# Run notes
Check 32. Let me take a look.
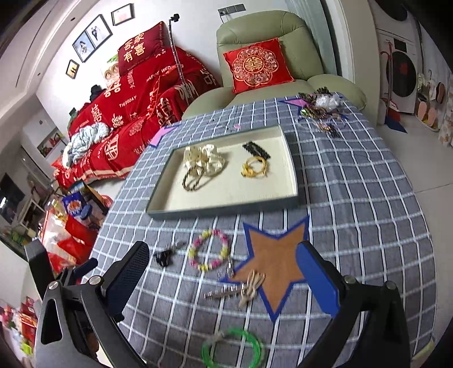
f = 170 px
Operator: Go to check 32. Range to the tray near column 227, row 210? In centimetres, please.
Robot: about 28.8 centimetres
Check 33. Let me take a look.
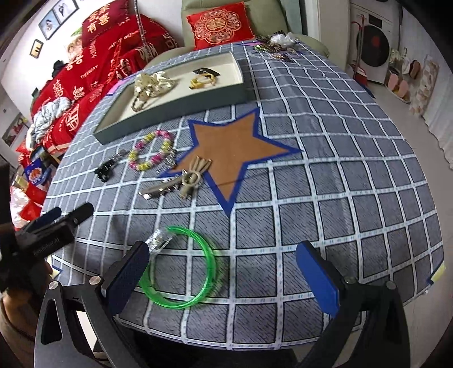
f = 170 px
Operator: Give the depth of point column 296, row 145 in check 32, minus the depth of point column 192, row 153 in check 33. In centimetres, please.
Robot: 14.5 centimetres
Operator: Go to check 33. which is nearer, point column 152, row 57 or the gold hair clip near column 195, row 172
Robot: the gold hair clip near column 195, row 172
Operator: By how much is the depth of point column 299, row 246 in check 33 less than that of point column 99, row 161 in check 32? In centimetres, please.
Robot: 137.3 centimetres
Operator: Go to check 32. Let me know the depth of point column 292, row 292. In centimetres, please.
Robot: about 18.9 centimetres
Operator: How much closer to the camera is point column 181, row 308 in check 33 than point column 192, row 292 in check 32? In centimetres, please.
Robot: 10.8 centimetres
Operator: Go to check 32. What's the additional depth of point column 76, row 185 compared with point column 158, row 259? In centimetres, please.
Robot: about 40.9 centimetres
